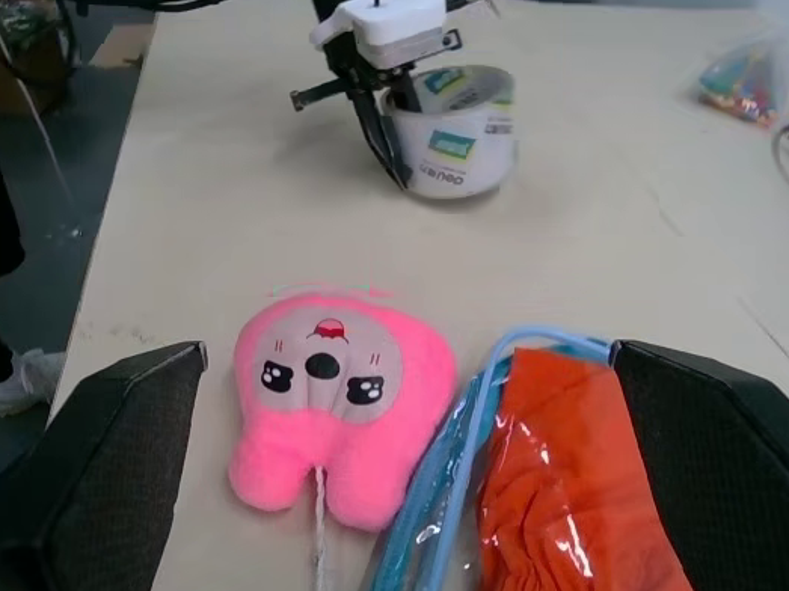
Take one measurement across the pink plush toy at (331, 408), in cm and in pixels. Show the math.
Real size ≈ 8.2 cm
Edges: (238, 390), (435, 429)
Size in pixels = √((435 - 238)² + (429 - 390)²) = 201 px
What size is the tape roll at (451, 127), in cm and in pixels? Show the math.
Real size ≈ 8.7 cm
Edges: (445, 68), (459, 197)
Size in pixels = √((459 - 445)² + (197 - 68)²) = 130 px
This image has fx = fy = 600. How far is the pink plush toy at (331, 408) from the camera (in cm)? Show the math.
Distance from the camera = focal length × real size / size in pixels = 600 × 8.2 / 201 = 24.5 cm
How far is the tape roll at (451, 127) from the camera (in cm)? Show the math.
Distance from the camera = focal length × real size / size in pixels = 600 × 8.7 / 130 = 40.2 cm
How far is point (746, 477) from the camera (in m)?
0.068
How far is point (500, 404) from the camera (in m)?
0.253
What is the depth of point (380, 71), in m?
0.340
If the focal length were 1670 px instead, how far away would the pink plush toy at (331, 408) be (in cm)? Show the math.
Distance from the camera = focal length × real size / size in pixels = 1670 × 8.2 / 201 = 68.1 cm
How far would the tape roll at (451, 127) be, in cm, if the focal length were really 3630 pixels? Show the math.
Distance from the camera = focal length × real size / size in pixels = 3630 × 8.7 / 130 = 242.9 cm
